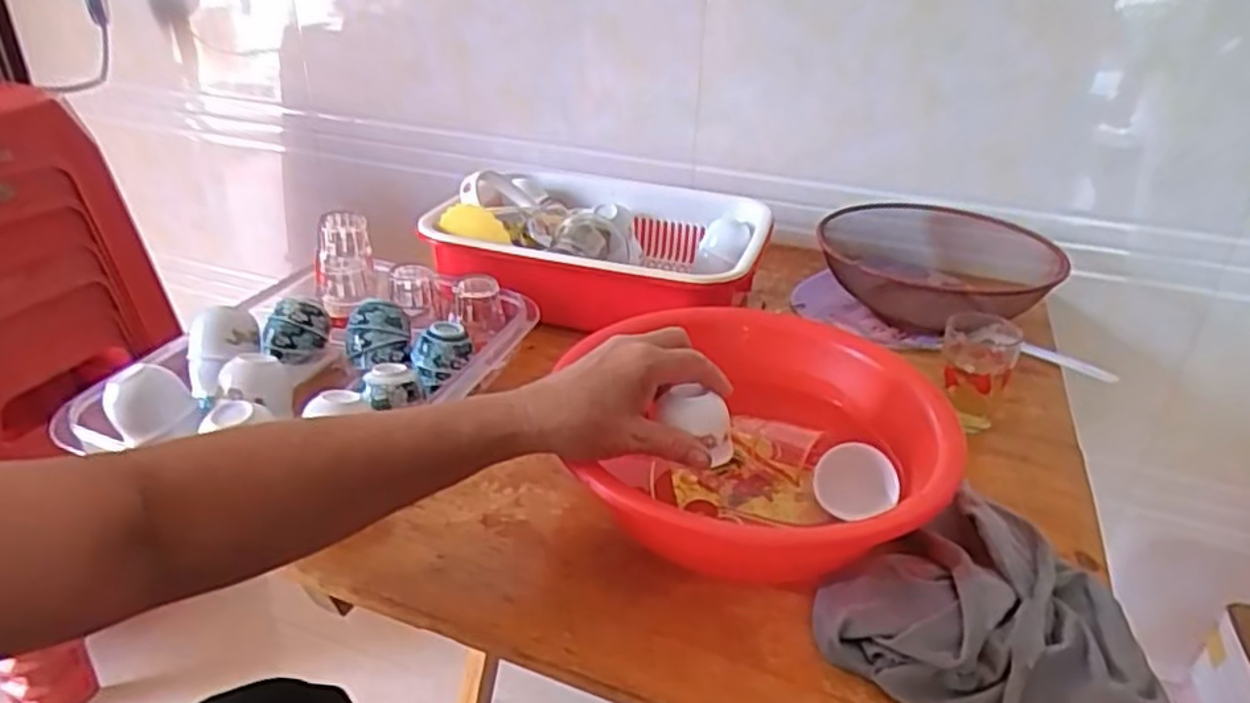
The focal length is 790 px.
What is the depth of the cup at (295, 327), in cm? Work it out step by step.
Endpoints: (261, 331), (330, 331)
Real size ≈ 5.9 cm
Apparent size = 330 - 261 = 69 px
Distance from the camera = focal length × real size / apparent size = 790 × 5.9 / 69 = 67.6 cm
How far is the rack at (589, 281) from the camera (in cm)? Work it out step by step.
Endpoints: (416, 228), (756, 272)
Real size ≈ 35.6 cm
Apparent size = √((756 - 416)² + (272 - 228)²) = 343 px
Distance from the camera = focal length × real size / apparent size = 790 × 35.6 / 343 = 82.0 cm
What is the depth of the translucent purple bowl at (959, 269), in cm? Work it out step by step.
Endpoints: (816, 231), (1071, 273)
Real size ≈ 27.9 cm
Apparent size = √((1071 - 816)² + (273 - 231)²) = 258 px
Distance from the camera = focal length × real size / apparent size = 790 × 27.9 / 258 = 85.4 cm
